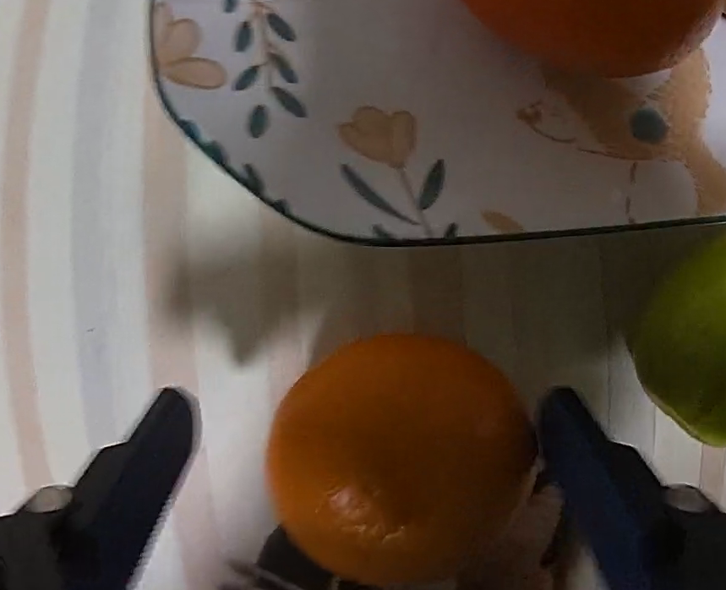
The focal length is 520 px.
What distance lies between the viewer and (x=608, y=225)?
0.11m

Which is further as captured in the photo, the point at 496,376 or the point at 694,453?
the point at 694,453

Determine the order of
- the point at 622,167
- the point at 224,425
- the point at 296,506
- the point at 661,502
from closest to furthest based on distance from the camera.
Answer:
the point at 661,502, the point at 296,506, the point at 622,167, the point at 224,425

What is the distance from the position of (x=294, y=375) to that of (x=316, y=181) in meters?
0.06

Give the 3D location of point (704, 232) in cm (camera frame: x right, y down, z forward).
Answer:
(10.9, -1.8, 13.8)

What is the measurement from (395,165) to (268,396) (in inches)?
2.95

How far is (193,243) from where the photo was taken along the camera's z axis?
14.8cm

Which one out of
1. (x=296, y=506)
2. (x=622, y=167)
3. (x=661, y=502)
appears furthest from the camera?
(x=622, y=167)

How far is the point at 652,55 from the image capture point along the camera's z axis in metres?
0.09

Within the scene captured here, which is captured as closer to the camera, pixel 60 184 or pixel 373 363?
pixel 373 363

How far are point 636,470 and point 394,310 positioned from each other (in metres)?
0.08

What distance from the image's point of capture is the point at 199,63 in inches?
4.90

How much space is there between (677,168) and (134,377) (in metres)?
0.17

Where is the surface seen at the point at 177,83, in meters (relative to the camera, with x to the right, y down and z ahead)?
(-0.049, -0.054, 0.120)

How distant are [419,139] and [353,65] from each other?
30 mm

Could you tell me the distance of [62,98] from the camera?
0.492ft

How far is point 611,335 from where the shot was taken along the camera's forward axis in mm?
142

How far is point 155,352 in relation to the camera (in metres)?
0.15

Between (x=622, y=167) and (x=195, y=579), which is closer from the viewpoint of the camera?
(x=622, y=167)

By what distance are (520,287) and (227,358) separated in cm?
8.7

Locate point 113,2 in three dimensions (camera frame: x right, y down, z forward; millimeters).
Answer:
(-91, -103, 148)

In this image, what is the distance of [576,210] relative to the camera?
11.9 centimetres

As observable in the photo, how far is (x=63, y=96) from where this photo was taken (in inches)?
5.91
